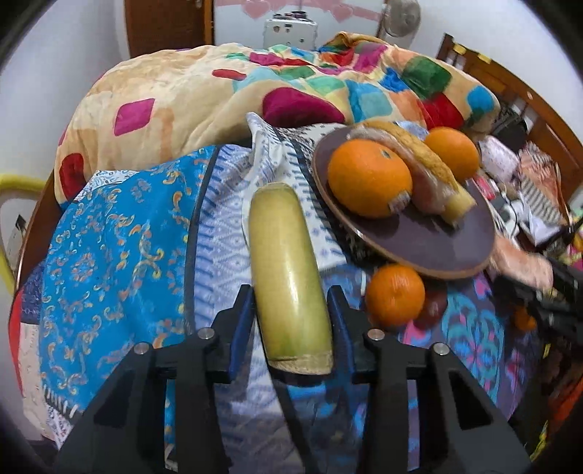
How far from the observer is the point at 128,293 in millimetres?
103

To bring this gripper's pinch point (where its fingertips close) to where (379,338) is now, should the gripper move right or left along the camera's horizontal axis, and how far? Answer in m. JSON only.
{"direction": "right", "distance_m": 0.032}

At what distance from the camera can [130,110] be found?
1.013ft

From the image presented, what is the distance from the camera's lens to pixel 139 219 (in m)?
0.130

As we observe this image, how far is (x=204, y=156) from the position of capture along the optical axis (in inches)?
6.94

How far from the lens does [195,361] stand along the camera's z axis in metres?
0.061

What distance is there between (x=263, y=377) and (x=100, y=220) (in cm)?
18.4

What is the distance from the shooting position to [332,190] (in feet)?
0.501

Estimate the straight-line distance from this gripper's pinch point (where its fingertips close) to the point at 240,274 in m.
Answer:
0.035

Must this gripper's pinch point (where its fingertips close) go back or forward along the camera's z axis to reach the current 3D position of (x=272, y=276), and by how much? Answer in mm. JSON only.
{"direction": "back", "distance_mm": 24}

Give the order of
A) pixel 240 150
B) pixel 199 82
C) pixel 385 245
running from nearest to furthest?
pixel 385 245, pixel 240 150, pixel 199 82

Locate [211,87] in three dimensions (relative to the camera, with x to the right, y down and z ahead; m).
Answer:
(-0.158, -0.289, 0.350)

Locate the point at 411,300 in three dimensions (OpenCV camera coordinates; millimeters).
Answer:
(66, 36, 107)

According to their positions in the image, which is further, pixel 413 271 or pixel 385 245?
pixel 385 245

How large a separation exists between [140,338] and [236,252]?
0.085 meters

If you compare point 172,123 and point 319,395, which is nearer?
point 319,395

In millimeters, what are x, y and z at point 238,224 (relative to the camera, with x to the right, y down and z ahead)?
(-38, -8, 157)

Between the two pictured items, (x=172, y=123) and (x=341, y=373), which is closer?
(x=341, y=373)

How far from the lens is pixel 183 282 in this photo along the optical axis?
12.7 centimetres

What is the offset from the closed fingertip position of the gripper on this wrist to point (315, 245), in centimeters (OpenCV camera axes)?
(1.6, -2.8, 2.2)

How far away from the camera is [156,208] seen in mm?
133

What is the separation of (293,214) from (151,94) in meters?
0.456

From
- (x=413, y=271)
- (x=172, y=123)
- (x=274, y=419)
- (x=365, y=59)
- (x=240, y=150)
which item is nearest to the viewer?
(x=274, y=419)

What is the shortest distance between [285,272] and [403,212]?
0.404ft

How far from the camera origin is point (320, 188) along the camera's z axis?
0.517 ft

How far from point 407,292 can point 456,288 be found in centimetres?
7.4

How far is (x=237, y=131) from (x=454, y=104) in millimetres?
543
